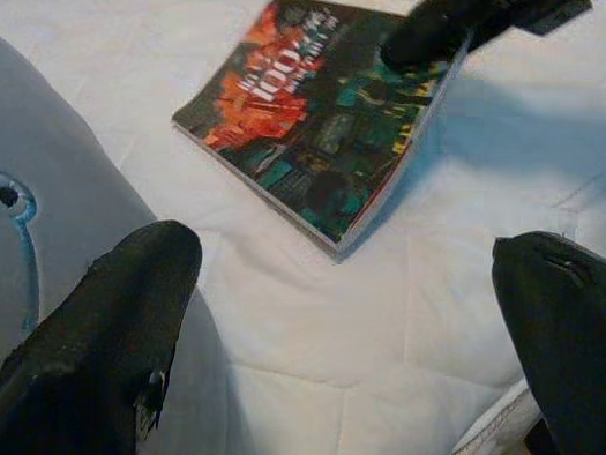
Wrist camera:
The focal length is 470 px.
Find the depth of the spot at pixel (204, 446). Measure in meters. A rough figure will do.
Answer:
Depth: 0.20 m.
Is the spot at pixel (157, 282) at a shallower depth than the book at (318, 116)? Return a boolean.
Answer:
true
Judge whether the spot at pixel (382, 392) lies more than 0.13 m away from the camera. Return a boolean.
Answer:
true
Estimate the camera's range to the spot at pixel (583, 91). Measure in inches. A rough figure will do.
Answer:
Around 14 in.
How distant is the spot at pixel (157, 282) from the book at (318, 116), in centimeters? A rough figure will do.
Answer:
Estimated: 26 cm.
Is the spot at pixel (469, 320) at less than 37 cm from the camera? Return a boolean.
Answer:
true
